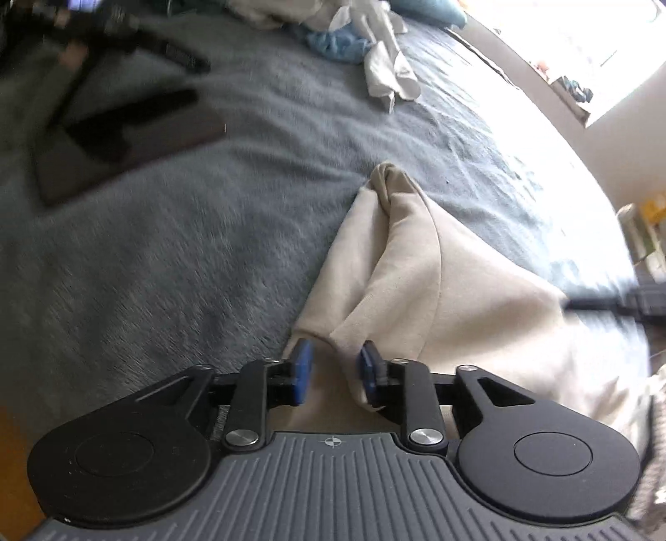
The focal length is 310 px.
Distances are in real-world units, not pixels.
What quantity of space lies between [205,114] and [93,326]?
207 millimetres

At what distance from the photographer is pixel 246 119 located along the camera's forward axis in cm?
27.1

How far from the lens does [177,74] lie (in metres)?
0.257

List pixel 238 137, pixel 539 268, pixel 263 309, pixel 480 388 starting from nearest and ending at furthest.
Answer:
pixel 480 388 → pixel 263 309 → pixel 238 137 → pixel 539 268

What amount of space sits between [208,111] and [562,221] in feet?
2.219

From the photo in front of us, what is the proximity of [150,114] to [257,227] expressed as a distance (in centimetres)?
15.7

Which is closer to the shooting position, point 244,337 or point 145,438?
point 145,438

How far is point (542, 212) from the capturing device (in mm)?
498

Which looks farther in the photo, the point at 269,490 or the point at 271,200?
the point at 271,200

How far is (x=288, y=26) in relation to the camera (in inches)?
15.87

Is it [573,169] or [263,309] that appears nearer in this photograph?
[263,309]

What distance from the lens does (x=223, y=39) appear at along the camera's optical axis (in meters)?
0.327

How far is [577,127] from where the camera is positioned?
4.825 feet

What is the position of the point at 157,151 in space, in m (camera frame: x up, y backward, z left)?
(0.101, -0.210, 0.145)

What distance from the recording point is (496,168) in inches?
18.75

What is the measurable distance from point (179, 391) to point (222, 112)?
27.1 centimetres

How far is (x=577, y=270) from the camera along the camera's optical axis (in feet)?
1.593

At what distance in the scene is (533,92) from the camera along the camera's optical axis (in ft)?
4.854

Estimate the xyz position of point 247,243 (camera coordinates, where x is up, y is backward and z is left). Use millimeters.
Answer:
(23, -215, 62)

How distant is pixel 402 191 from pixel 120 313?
0.850 feet

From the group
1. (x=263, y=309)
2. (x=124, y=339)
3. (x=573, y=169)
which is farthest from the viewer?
(x=573, y=169)

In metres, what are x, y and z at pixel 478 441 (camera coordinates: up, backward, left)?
(-0.037, -0.058, -0.031)

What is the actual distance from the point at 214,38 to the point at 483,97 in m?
0.664
